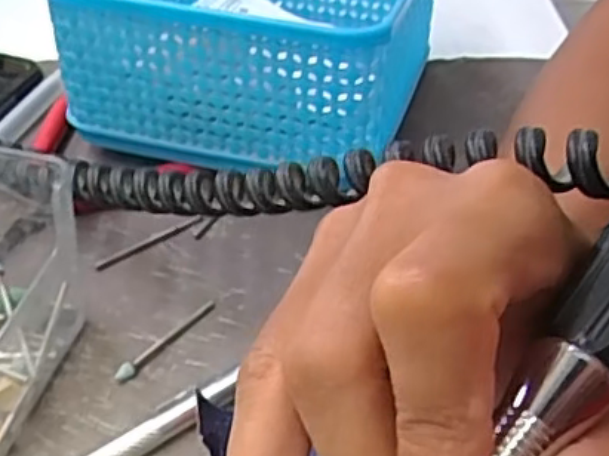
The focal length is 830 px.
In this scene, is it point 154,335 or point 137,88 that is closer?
point 154,335

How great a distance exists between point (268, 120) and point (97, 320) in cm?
9.2

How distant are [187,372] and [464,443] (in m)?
0.14

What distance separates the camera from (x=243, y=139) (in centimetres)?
31.0

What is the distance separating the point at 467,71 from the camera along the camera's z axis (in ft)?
1.29

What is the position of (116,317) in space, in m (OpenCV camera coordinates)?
(-0.063, 0.030, 0.282)

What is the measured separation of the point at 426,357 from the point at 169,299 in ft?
0.55

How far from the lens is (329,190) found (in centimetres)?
22.4

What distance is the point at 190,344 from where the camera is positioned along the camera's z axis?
0.27m

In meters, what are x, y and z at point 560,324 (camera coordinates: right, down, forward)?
(0.051, 0.019, 0.163)

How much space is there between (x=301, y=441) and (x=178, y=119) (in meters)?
0.18

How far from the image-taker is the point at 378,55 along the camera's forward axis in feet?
0.93

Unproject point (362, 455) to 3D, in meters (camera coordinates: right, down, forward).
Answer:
(0.010, 0.041, 0.147)

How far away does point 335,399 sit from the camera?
0.15m

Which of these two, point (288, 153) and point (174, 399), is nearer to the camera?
point (174, 399)

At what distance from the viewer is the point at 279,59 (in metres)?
0.28

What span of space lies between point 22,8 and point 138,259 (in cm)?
31.1

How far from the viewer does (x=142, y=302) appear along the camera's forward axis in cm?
28.6

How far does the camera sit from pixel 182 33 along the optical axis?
0.950 ft

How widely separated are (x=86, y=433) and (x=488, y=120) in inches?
8.47
